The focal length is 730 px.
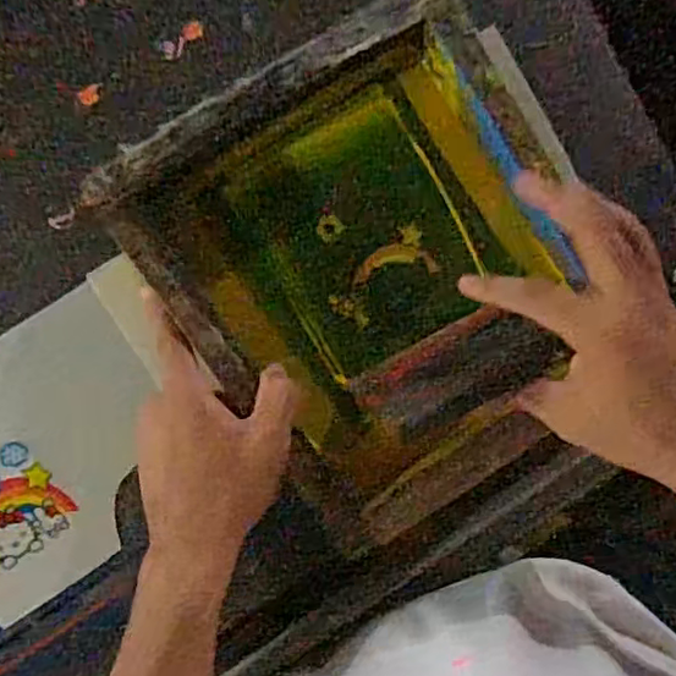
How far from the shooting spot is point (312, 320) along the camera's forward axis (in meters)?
0.480

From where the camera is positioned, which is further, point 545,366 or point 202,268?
point 202,268

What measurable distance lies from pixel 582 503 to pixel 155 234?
31.8 centimetres

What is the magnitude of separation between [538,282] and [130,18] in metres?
0.310

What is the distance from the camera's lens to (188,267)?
449 millimetres

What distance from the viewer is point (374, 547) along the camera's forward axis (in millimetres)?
461

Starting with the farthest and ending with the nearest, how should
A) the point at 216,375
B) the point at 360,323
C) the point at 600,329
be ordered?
the point at 360,323 → the point at 216,375 → the point at 600,329

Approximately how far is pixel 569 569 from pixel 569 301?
0.197 meters

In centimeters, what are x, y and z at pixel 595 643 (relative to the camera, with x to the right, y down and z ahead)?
(14.3, 16.9, 38.6)

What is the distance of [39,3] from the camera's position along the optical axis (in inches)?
19.13

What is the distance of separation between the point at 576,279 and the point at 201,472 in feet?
0.767

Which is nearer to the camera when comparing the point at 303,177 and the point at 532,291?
the point at 532,291

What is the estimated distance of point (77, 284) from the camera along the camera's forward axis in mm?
481

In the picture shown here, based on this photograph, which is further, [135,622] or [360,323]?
[360,323]

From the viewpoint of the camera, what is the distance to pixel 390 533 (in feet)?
1.504

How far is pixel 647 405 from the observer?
14.15 inches

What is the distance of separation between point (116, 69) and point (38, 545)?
309mm

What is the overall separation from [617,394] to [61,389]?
1.108ft

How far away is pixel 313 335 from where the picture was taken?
0.479 metres

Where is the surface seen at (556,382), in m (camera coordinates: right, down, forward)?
(0.120, 0.025, 0.397)

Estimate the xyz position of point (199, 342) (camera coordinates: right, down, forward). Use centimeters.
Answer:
(-8.2, 0.4, 44.2)

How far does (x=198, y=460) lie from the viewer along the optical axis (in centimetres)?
42.4

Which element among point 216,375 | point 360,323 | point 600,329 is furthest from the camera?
point 360,323
